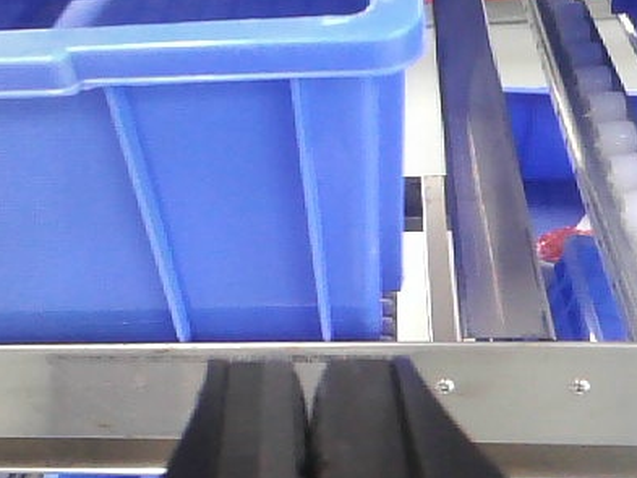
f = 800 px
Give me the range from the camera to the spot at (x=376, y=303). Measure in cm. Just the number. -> 35.9
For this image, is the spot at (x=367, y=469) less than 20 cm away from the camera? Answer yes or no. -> Yes.
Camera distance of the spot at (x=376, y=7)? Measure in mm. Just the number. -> 267
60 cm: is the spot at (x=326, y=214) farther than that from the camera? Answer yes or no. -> No.
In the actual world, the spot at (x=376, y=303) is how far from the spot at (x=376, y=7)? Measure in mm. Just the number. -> 141
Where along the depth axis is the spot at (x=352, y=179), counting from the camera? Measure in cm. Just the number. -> 30.8
